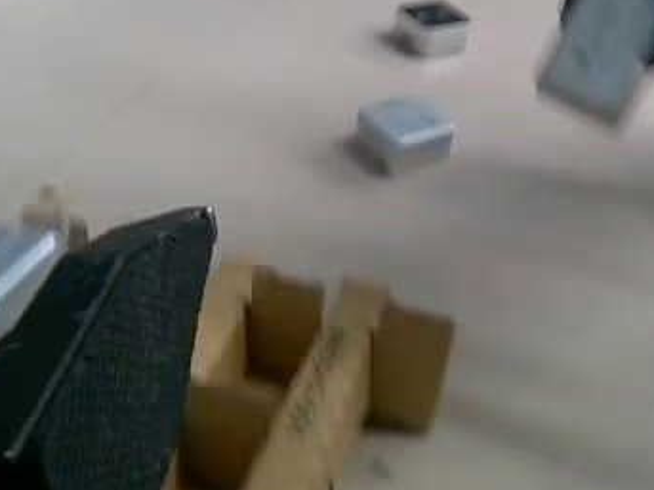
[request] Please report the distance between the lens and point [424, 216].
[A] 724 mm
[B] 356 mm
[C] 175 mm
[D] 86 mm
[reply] B
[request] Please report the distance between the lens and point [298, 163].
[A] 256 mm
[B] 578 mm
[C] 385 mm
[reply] C
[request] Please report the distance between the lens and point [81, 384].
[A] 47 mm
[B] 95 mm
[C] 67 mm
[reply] C
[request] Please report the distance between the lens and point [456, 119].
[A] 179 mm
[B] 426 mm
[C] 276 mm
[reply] B
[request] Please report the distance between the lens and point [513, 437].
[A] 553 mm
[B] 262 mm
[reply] B
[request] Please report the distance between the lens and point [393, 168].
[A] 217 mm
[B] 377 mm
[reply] B
